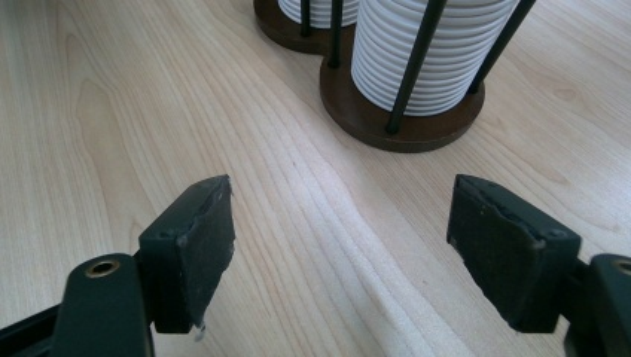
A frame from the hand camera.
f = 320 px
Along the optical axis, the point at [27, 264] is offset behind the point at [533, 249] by 10 centimetres.
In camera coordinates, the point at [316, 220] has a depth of 18 centimetres.
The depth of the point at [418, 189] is 19 centimetres.
